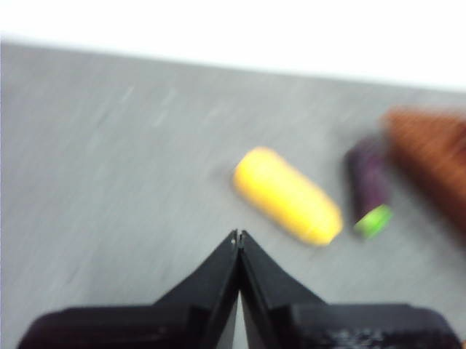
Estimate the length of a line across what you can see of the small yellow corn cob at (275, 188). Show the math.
True size ≈ 12.9 cm
Opposite edges: (241, 160), (335, 236)
Size in the image = sqrt((335 - 241)^2 + (236 - 160)^2) = 121 px
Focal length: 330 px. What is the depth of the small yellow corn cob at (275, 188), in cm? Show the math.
Distance from the camera = focal length * true size / size in the image = 330 * 12.9 / 121 = 35.2 cm
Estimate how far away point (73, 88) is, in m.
0.501
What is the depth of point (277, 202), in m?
0.344
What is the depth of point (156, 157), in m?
0.403
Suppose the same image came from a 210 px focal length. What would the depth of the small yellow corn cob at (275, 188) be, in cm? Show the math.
Distance from the camera = focal length * true size / size in the image = 210 * 12.9 / 121 = 22.4 cm
